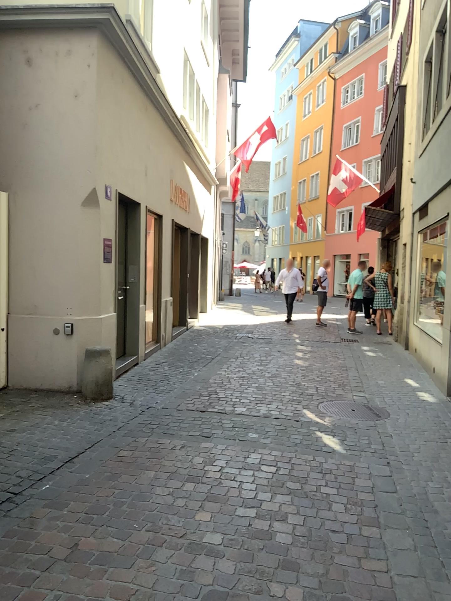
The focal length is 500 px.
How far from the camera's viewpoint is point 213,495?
10.3ft

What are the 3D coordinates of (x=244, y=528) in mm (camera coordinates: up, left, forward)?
(-1253, -97, 2746)

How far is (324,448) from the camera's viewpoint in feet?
13.4

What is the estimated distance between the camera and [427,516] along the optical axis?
9.83 feet

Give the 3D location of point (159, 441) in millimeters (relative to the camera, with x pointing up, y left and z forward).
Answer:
(-1153, 539, 4066)

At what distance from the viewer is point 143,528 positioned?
8.84ft

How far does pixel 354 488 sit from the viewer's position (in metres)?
3.34

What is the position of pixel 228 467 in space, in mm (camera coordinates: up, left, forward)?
(-1203, -10, 3592)

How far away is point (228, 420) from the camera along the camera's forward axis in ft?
15.5

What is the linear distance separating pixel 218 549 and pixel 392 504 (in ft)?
4.03

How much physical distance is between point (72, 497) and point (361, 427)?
8.89ft

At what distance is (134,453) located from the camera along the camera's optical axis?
378 cm

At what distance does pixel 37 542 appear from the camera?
2.54 metres

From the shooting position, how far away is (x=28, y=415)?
4648 mm
